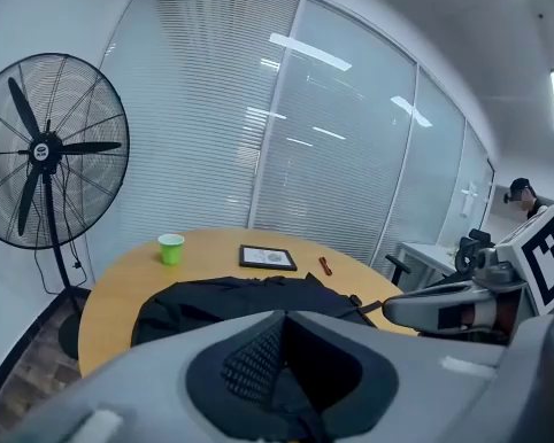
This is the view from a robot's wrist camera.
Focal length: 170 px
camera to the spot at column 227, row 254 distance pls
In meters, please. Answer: 0.619 meters
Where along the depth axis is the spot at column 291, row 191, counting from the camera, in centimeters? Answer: 104.1 centimeters
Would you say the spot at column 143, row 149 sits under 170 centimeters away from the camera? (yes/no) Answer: yes
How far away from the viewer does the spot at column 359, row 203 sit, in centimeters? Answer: 117.8 centimeters
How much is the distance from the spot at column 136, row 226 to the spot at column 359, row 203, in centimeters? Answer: 145.6 centimeters
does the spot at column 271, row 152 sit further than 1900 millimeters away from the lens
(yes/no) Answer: no
